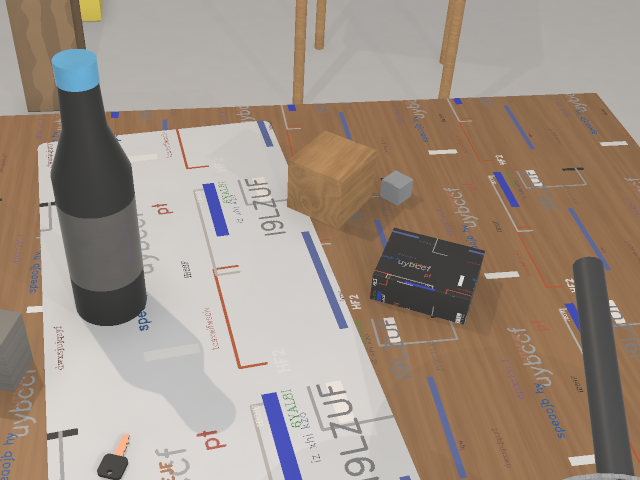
Tell me how far into the scene the key located at (x=115, y=461) sits, measured from the camera. (in cm) Return JSON. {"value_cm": 59.0}
How far does the camera sit from the bottle located at (x=95, y=199) (cm)? Return JSON. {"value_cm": 61.0}
Please identify which of the cube located at (x=396, y=187) and the box located at (x=427, y=275) is nearest the camera. Return JSON. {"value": "box"}
As seen in the photo, which lies farther from the camera: point (x=14, y=467) or point (x=411, y=253)? Return JSON. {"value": "point (x=411, y=253)"}
How far are point (x=14, y=467) and the key located at (x=115, y=461) from each other (cm)? Return JSON. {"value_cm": 7.1}
In this picture, how far from the camera is point (x=334, y=135) (cm)? Return JSON. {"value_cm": 83.2}
